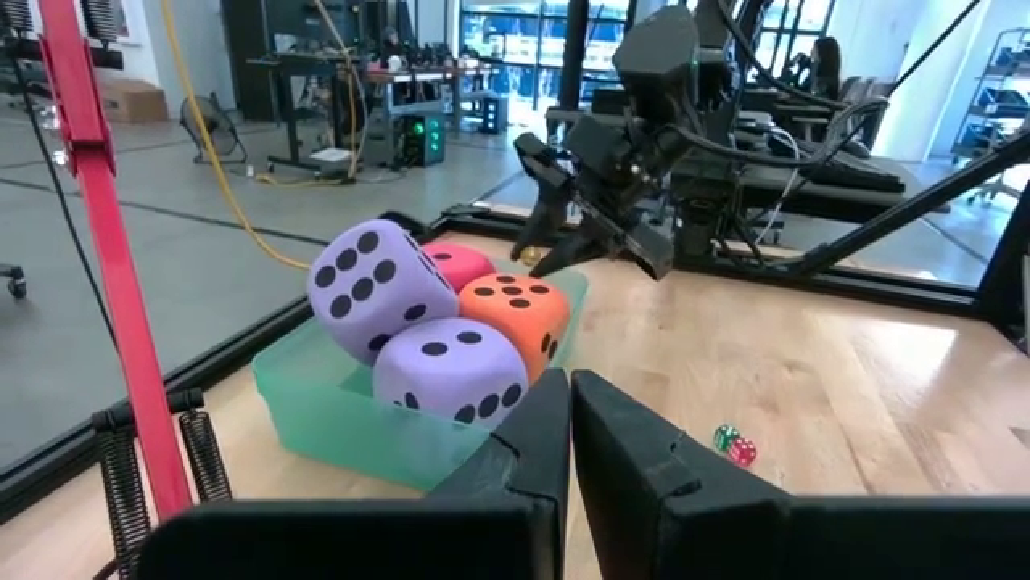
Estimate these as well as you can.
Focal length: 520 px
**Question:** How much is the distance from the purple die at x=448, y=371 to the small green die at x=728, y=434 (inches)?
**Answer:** Straight line: 8.9 in.

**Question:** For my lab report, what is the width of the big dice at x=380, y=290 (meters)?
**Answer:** I'd put it at 0.082 m.

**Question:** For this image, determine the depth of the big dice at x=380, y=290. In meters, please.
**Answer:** Depth: 0.348 m.

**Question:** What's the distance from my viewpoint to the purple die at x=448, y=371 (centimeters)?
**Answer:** I'd say 31.9 cm.

